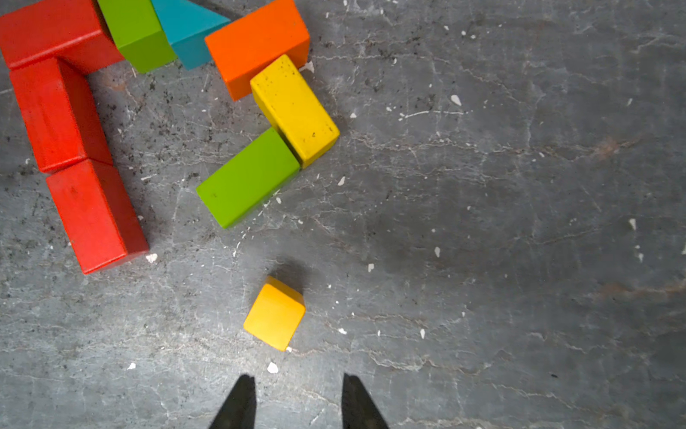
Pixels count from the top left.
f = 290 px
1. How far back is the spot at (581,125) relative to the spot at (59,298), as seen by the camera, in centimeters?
7.2
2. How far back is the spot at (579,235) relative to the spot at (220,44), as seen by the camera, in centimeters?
7.2
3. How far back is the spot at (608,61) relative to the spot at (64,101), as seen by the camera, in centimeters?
9.8
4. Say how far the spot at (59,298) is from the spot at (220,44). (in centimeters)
19.3
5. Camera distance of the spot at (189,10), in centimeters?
16.7
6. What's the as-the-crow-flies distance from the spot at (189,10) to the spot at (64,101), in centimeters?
9.1
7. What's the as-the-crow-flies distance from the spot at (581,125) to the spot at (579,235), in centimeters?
7.7
